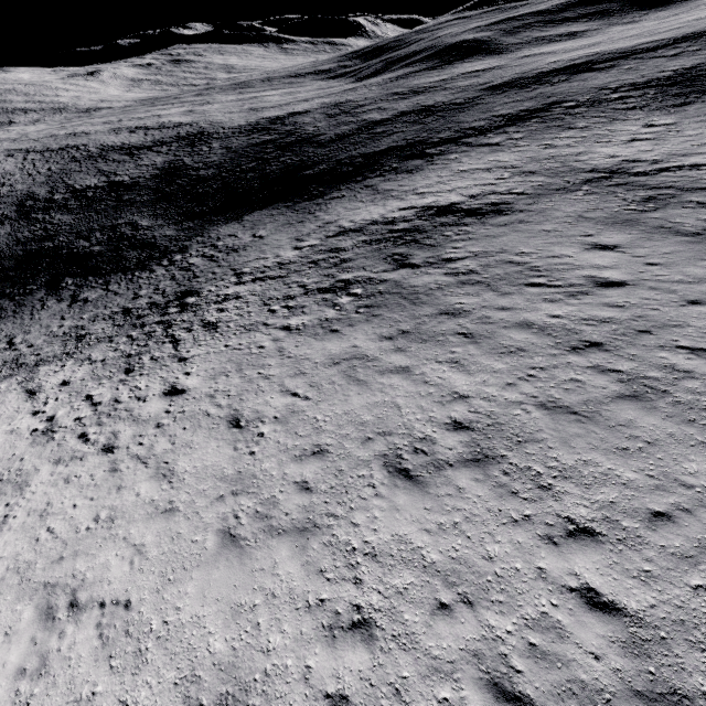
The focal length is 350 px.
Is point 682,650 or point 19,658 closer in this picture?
point 682,650

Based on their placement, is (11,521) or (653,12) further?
(653,12)

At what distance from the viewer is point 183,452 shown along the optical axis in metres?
11.2

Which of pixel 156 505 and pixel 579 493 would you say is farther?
pixel 156 505

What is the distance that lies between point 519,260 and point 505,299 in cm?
319

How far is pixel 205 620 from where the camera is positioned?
21.8 ft

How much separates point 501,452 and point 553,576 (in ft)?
8.59

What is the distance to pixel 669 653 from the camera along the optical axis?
481cm

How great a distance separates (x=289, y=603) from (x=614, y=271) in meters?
14.4

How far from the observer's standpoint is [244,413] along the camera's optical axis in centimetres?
1205

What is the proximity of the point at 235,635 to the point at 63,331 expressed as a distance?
31.6 m

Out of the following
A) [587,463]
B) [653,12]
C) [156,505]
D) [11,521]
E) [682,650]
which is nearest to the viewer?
[682,650]

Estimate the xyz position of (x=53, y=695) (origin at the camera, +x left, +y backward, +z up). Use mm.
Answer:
(5283, -6227, -6042)

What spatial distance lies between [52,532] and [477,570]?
11125mm

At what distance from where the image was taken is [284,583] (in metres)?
6.88

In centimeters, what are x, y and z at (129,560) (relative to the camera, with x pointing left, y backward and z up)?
(522, -825, -486)

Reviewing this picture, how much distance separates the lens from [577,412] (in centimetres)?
839

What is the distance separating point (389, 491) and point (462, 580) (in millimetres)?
2281

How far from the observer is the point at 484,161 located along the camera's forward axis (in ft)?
91.5

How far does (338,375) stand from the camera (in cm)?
1228

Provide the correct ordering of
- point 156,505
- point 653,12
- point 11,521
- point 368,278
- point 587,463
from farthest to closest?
point 653,12 → point 368,278 → point 11,521 → point 156,505 → point 587,463

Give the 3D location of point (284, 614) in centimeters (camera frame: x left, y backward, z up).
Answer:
(125, -639, -474)

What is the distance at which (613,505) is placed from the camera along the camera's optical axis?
650cm
